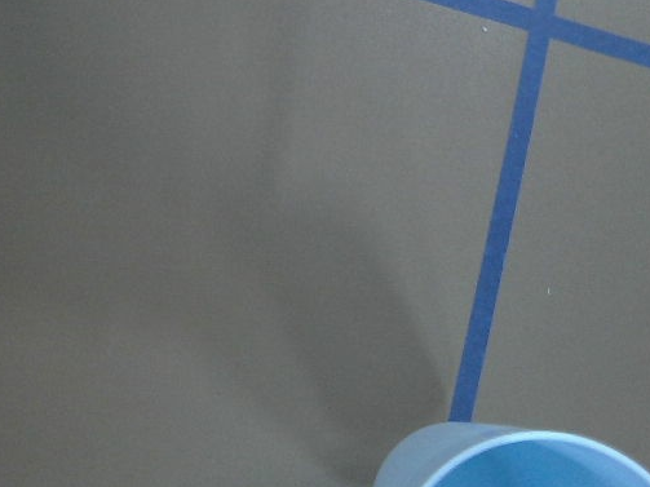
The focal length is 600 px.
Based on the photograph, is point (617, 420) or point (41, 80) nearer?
point (41, 80)

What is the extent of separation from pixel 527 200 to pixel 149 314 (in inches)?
6.34

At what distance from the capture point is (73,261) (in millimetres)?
224

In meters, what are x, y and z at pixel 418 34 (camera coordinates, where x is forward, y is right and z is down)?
(0.245, 0.038, -0.086)

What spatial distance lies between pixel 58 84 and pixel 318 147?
0.324ft

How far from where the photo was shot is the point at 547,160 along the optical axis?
0.254 metres

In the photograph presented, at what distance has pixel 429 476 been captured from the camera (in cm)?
17.8

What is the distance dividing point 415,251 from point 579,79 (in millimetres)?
104

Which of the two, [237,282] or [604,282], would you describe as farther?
[604,282]

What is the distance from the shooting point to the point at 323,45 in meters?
0.238

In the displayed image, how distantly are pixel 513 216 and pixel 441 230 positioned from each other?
3.3 cm

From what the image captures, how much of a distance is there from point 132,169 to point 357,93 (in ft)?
0.303

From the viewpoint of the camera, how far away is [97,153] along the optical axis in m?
0.225

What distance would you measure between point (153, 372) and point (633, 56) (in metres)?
0.242

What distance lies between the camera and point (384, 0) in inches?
9.53

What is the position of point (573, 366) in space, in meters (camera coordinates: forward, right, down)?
(0.258, 0.107, 0.053)

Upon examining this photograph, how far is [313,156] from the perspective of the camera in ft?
0.781

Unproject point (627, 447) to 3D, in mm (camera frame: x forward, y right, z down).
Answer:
(262, 134, 90)

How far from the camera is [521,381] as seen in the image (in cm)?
25.4

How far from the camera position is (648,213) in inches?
10.34
